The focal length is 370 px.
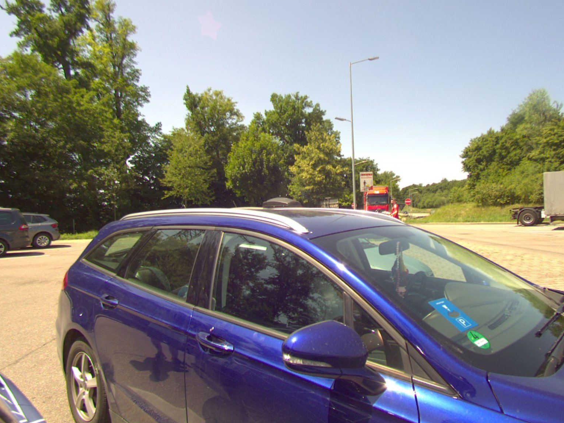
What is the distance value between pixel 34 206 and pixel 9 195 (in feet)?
6.59

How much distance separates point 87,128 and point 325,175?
19.4 metres

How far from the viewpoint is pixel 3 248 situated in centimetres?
1326

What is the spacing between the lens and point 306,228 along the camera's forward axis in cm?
257

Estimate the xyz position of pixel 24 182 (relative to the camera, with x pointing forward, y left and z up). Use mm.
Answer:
(27022, 18363, 2025)

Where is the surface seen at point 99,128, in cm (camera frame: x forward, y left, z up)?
(3175, 1545, 685)

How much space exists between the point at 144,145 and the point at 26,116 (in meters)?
13.6

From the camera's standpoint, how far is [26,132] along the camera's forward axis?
24706mm

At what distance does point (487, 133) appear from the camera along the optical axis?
1838 inches

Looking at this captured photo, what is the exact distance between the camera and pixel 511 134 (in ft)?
153

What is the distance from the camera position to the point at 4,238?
43.6 feet

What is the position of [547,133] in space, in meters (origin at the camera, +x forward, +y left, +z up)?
(37.20, -27.90, 7.96)

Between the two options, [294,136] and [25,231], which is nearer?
[25,231]

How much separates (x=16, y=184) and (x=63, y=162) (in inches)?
177

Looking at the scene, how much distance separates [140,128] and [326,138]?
2161 cm

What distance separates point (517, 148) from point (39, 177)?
169ft

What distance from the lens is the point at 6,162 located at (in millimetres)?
25548

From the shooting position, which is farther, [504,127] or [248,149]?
[504,127]

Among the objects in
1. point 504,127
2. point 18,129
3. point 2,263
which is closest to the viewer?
point 2,263

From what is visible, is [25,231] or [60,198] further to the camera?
[60,198]

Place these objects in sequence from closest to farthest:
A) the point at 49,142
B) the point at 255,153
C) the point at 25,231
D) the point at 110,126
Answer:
the point at 25,231, the point at 49,142, the point at 110,126, the point at 255,153

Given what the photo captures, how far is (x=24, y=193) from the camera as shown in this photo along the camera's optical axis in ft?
84.9

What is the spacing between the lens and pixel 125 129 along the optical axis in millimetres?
35631
